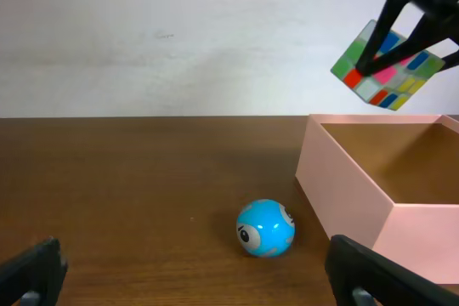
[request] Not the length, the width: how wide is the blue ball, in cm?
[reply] 5.6
